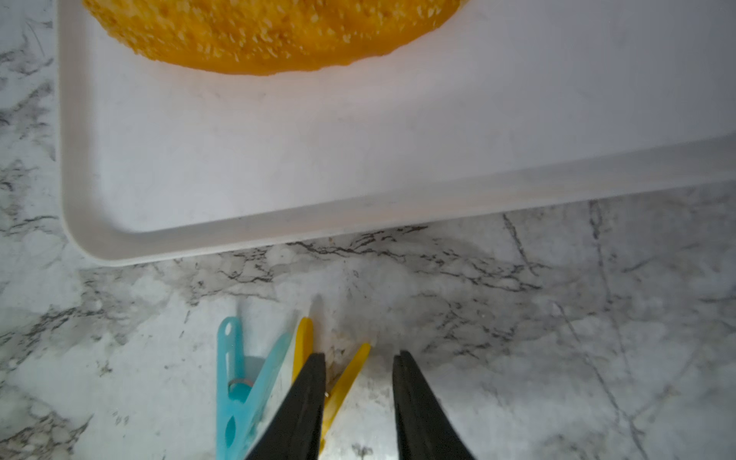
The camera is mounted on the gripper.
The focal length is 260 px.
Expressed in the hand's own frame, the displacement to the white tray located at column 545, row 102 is 7.1 cm to the right, 8.2 cm up and 4.6 cm forward.
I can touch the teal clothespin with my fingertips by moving 5.0 cm to the left, 2.1 cm down and 0.4 cm forward.
